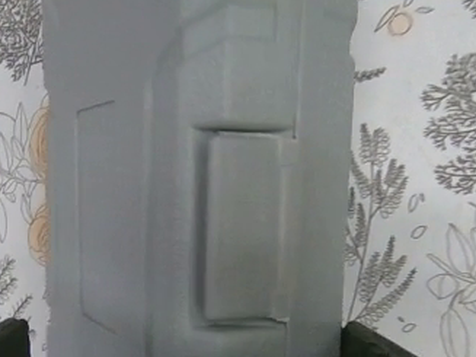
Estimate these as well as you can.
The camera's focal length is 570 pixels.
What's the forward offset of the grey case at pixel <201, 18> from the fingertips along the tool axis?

3.0 cm

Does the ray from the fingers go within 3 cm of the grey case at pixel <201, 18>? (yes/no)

No

